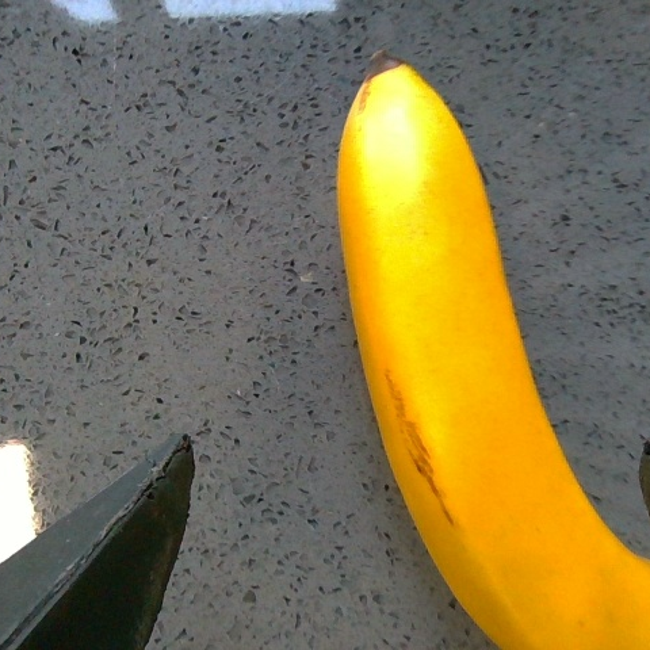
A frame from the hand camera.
Prompt: Find how much the banana near (524,551) is above or below the end effector axis, per the wrist camera. Reply in plain English.
Response: According to the wrist camera, the banana near (524,551) sits relative to the claw's center line at 1.1 inches down.

Prompt: Is the banana near (524,551) on the left or right of the gripper as seen in the photo? Reply in plain English.
Response: The side of the gripper that the banana near (524,551) is on is the right.

